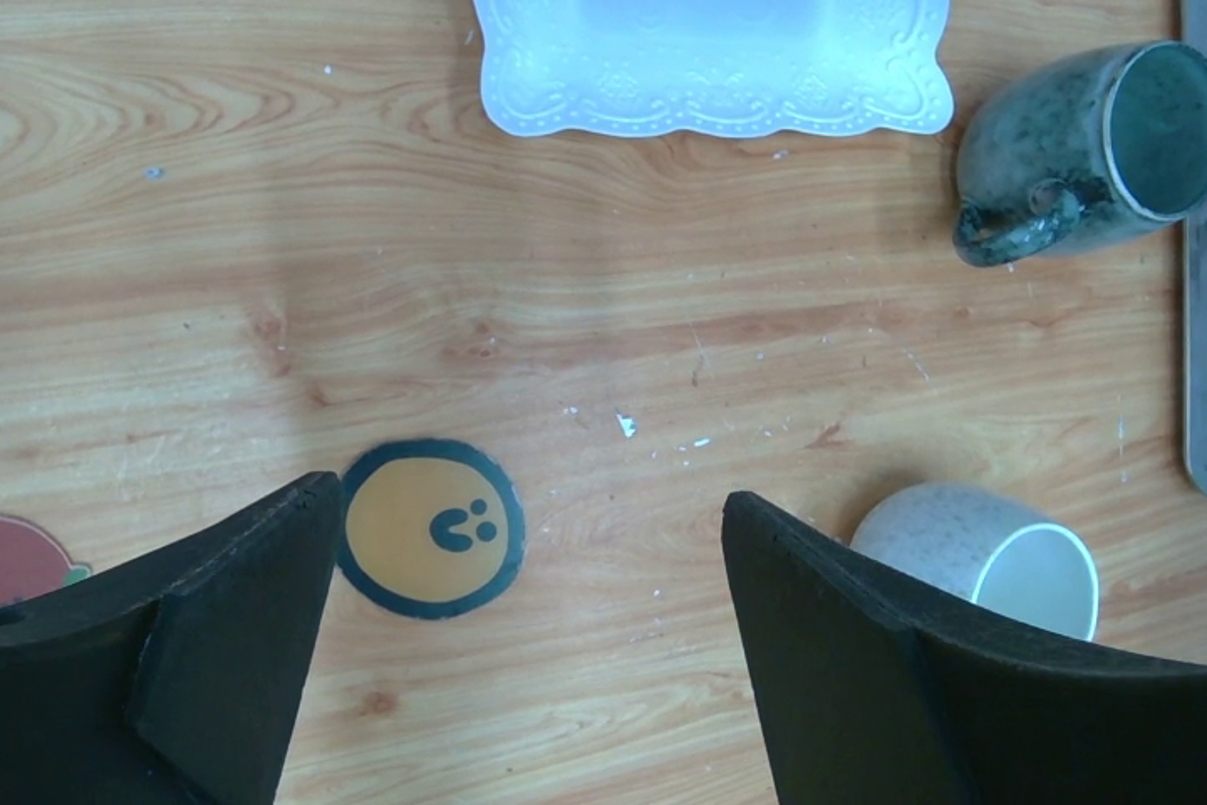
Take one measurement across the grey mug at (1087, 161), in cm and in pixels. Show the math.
Actual size ≈ 8.9 cm
Opposite edges: (1059, 61), (1111, 244)
Size in pixels = √((1111 - 1059)² + (244 - 61)²) = 190 px
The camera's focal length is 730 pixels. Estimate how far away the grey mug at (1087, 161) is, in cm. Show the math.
Distance from the camera = focal length · actual size / size in pixels = 730 · 8.9 / 190 = 34.2 cm
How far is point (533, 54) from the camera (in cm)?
31.6
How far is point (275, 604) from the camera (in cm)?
11.3
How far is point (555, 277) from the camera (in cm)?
34.0
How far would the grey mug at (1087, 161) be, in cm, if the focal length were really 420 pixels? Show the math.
Distance from the camera = focal length · actual size / size in pixels = 420 · 8.9 / 190 = 19.7 cm
